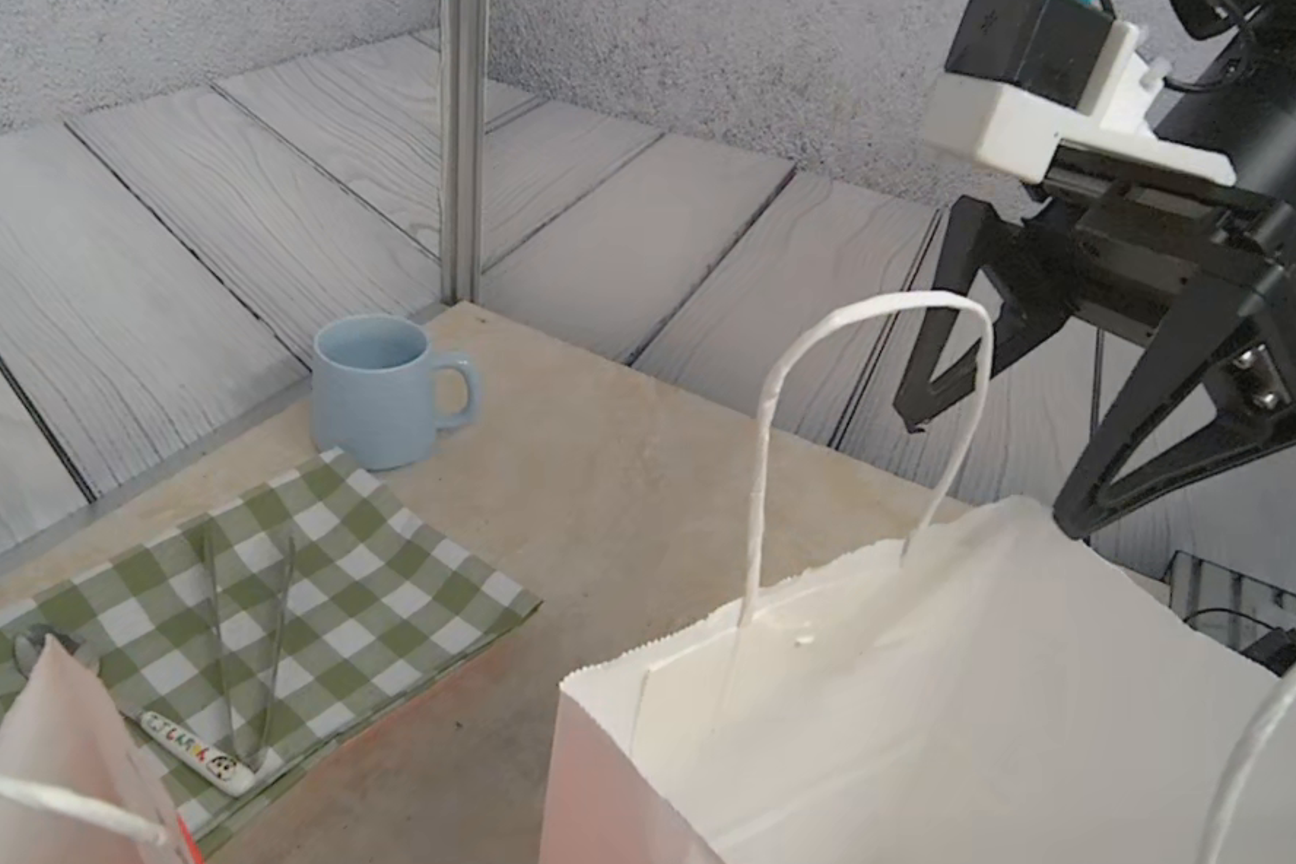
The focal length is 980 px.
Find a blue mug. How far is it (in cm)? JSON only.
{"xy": [371, 374], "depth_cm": 71.4}
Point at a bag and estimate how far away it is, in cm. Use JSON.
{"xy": [877, 800], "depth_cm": 43.2}
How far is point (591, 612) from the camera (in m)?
0.66
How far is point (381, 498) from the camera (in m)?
0.70
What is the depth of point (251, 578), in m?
0.64
